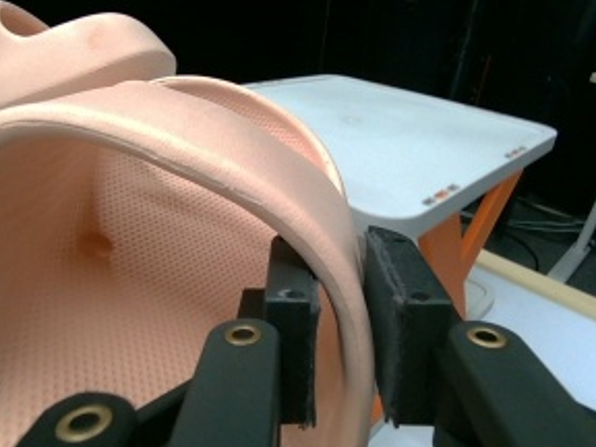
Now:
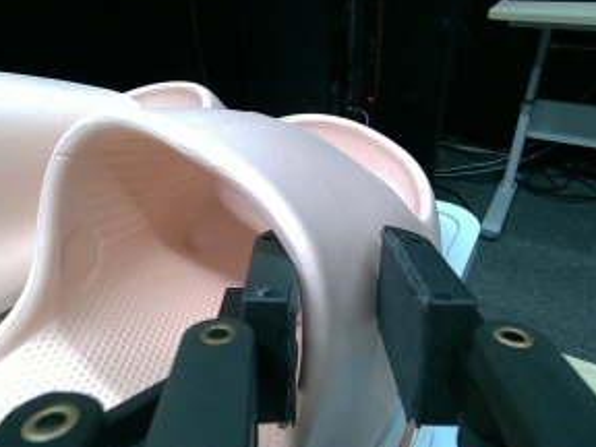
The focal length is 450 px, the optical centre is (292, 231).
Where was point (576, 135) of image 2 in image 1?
out of view
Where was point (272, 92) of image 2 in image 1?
hidden
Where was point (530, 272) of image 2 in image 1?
hidden
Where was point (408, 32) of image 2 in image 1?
[510, 85]
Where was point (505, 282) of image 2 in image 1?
hidden
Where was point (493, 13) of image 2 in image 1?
out of view
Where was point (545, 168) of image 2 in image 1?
out of view
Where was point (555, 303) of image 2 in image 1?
out of view
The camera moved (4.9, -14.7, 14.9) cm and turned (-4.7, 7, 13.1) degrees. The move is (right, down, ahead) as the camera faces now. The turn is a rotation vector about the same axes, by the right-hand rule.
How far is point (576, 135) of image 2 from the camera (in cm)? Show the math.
Same point in image 1: out of view, so can't triangulate
Depth by eye ~ 165.0 cm
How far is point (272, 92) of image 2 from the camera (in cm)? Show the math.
Same point in image 1: hidden, so can't triangulate
Depth by eye ~ 162.3 cm
